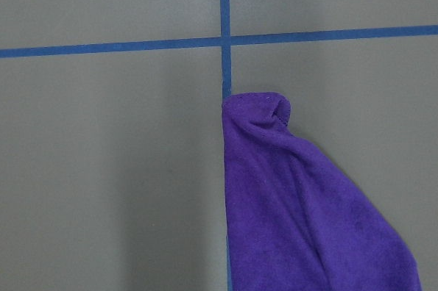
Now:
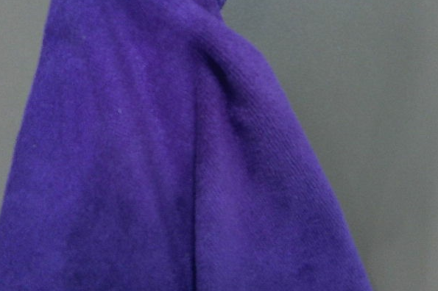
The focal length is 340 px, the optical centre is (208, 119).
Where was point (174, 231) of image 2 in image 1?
[298, 223]
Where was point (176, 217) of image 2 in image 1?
[297, 217]
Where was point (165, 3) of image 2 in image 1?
[266, 134]
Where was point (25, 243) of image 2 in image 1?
[240, 244]
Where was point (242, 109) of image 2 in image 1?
[310, 167]
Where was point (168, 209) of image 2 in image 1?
[293, 215]
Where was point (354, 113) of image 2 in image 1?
[357, 153]
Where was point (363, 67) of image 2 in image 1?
[355, 132]
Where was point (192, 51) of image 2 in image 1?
[283, 150]
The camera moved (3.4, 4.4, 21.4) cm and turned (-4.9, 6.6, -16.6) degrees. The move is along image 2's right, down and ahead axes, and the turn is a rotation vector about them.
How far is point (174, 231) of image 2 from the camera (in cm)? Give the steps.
Match in image 1: (298, 223)
Lens distortion: small
Without the rotation = (298, 223) rotated by (4.9, -6.6, 16.6) degrees = (228, 206)
Shift in x = 228 - 174 = 54 px
Pixels from centre = 228 - 208 = 20 px
Depth = (focal length * move right - pixels from centre * move ahead) / shift = (340 * 3.4 - 20 * 21.4) / 54 = (1156 - 428) / 54 = 728 / 54 = 13.5 cm
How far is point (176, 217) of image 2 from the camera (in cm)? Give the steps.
Match in image 1: (297, 217)
Lens distortion: small
Without the rotation = (297, 217) rotated by (4.9, -6.6, 16.6) degrees = (229, 200)
Shift in x = 229 - 176 = 53 px
Pixels from centre = 229 - 208 = 21 px
Depth = (focal length * move right - pixels from centre * move ahead) / shift = (340 * 3.4 - 21 * 21.4) / 53 = (1156 - 449.4) / 53 = 706.6 / 53 = 13.3 cm
